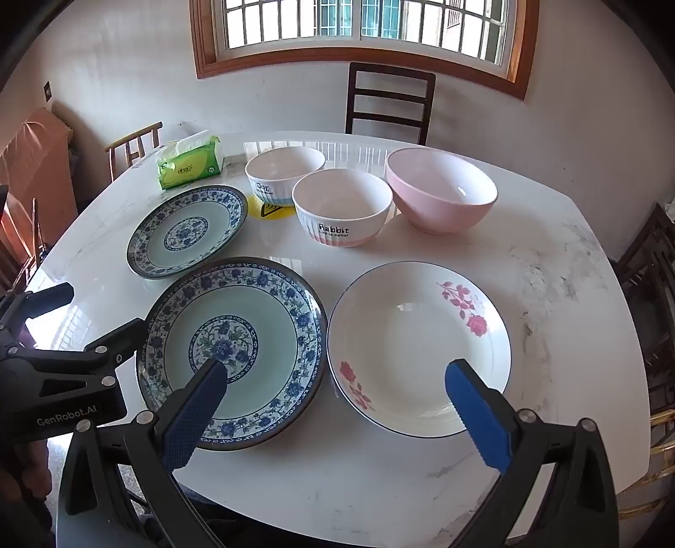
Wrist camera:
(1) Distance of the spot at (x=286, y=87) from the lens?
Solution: 90.4 centimeters
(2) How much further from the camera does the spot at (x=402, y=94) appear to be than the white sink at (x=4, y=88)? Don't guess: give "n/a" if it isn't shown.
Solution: n/a
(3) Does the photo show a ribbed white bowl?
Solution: Yes
